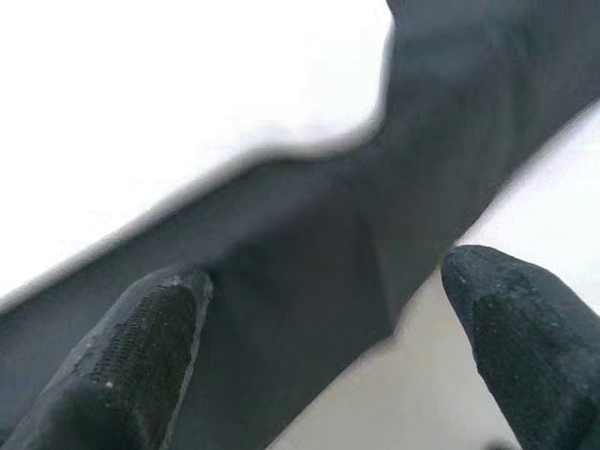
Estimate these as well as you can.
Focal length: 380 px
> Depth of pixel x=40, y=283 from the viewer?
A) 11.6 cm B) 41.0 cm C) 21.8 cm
A) 11.6 cm
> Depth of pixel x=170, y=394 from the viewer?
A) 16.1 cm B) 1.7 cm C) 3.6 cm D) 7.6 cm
D) 7.6 cm
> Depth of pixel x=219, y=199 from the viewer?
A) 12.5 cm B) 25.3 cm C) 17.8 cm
A) 12.5 cm
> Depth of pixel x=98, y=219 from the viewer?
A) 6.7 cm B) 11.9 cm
B) 11.9 cm
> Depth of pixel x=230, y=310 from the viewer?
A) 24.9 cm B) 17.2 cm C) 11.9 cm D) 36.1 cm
C) 11.9 cm
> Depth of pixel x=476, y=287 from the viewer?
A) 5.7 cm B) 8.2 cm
B) 8.2 cm
